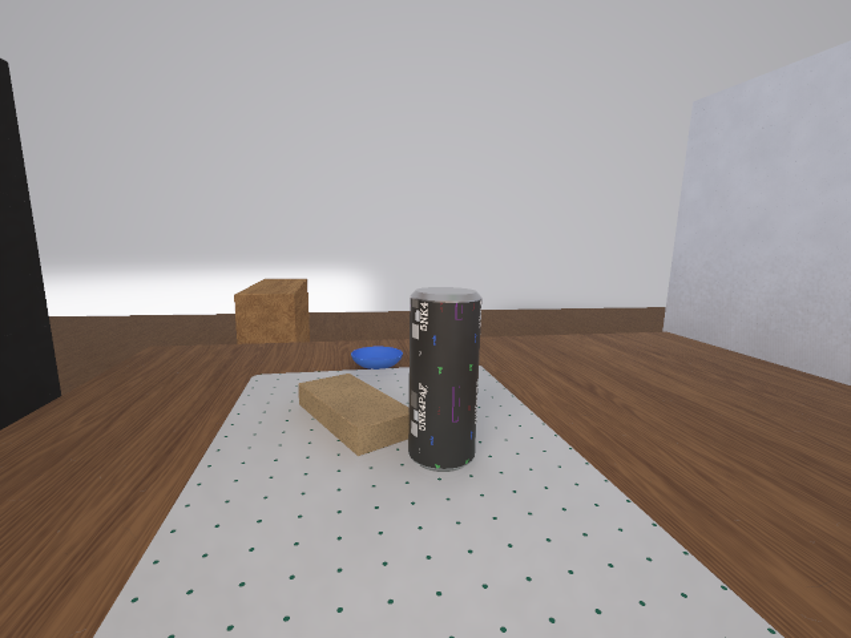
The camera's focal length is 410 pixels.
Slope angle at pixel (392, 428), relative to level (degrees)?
90°.
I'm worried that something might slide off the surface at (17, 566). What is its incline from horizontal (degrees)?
0°.
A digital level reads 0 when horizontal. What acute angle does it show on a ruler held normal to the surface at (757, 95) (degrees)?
0°.
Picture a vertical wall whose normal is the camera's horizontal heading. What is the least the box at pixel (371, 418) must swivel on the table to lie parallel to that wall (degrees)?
53°.
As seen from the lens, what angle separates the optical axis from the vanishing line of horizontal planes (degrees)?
11°.
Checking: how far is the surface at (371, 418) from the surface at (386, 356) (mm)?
251 mm.
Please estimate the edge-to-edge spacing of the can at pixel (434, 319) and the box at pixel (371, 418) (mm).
12 mm.
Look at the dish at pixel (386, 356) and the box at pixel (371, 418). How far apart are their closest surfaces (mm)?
77 mm.
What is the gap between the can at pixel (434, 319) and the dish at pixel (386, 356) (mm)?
194 mm.
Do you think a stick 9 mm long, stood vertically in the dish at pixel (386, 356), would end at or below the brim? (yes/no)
Yes.
